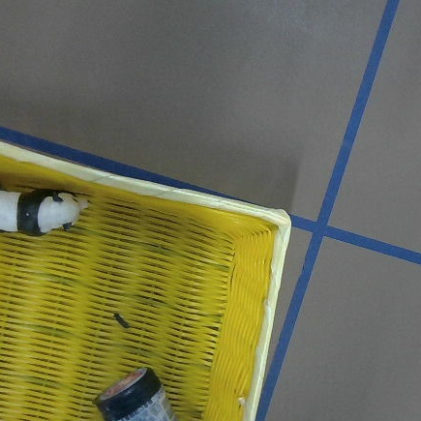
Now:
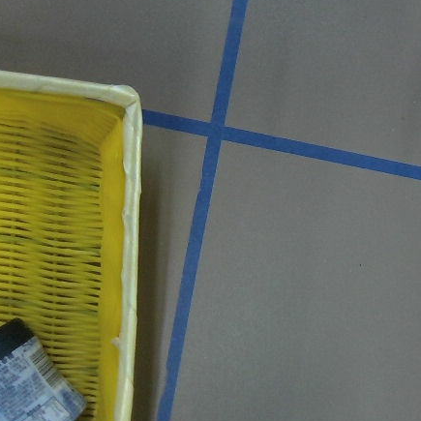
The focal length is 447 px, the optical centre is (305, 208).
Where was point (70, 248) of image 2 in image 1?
[196, 314]
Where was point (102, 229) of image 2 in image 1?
[225, 302]
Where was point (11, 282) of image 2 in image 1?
[142, 335]
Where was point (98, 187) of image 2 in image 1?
[227, 268]
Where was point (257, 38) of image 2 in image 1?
[362, 159]
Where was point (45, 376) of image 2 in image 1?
[170, 420]
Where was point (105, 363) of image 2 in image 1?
[217, 411]
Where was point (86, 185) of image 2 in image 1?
[217, 265]
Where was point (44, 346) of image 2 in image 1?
[165, 392]
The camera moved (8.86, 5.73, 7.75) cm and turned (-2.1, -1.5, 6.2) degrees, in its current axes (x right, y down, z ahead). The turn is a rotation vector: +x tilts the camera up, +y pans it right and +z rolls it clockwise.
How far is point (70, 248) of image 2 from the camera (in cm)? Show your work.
In image 1: (196, 314)
Lens distortion: small
Without the rotation = (196, 314) rotated by (2.1, 1.5, -6.2) degrees = (220, 307)
Shift in x = 220 - 70 = 150 px
Pixels from centre = 220 - 305 = -85 px
Depth = (focal length * move right - pixels from centre * move ahead) / shift = (447 * 8.86 - (-85) * 7.75) / 150 = (3960.42 - (-658.75)) / 150 = 4619.17 / 150 = 30.8 cm
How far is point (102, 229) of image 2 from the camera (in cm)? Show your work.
In image 1: (225, 302)
Lens distortion: small
Without the rotation = (225, 302) rotated by (2.1, 1.5, -6.2) degrees = (247, 292)
Shift in x = 247 - 102 = 145 px
Pixels from centre = 247 - 305 = -58 px
Depth = (focal length * move right - pixels from centre * move ahead) / shift = (447 * 8.86 - (-58) * 7.75) / 145 = (3960.42 - (-449.5)) / 145 = 4409.92 / 145 = 30.4 cm
